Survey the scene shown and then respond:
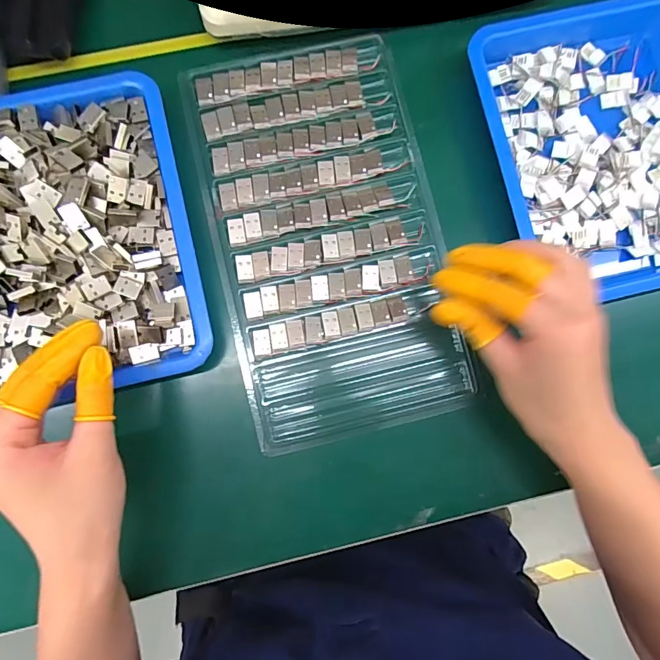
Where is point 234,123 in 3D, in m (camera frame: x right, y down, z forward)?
(-0.071, -0.154, 0.324)

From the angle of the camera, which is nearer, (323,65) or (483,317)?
(483,317)

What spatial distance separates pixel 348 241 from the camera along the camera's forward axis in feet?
1.046

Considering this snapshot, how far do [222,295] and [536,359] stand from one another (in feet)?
0.705

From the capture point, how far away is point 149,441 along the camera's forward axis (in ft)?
1.042

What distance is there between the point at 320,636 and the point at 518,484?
17.3cm

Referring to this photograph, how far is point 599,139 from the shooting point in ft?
1.091

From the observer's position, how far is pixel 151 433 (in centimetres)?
31.8

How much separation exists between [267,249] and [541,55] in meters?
0.261

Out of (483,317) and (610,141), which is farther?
(610,141)

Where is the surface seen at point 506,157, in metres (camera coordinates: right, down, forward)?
(0.127, -0.124, 0.311)

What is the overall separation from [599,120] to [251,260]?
291 mm

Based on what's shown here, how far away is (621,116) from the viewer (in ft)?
1.105

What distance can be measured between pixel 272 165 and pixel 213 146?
46mm

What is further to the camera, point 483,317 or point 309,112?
point 309,112

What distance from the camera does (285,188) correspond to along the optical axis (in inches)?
12.61

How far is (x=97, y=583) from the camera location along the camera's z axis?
232mm

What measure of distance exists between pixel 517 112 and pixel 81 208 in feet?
1.066

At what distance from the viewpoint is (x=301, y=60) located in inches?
13.04

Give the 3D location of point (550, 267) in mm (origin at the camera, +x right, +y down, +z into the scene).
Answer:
(128, -36, 251)

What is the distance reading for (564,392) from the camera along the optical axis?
9.36 inches
